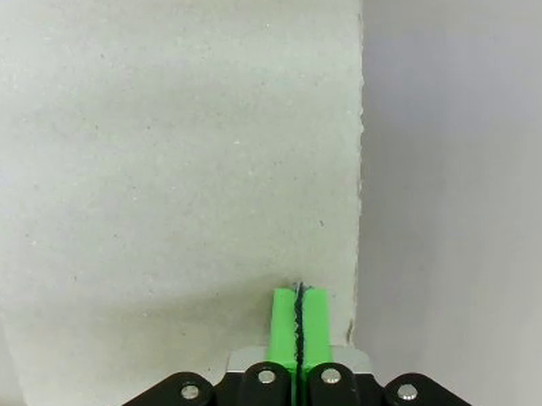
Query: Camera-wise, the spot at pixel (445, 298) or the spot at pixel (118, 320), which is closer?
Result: spot at pixel (118, 320)
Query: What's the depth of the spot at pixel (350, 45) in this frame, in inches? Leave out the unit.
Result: 4.8
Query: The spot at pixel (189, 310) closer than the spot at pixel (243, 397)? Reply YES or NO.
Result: NO
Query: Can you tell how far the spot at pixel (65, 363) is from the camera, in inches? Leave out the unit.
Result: 5.6
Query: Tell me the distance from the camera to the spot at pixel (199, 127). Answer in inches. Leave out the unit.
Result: 4.9
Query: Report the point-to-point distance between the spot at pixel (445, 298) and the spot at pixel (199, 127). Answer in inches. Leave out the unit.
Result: 7.5
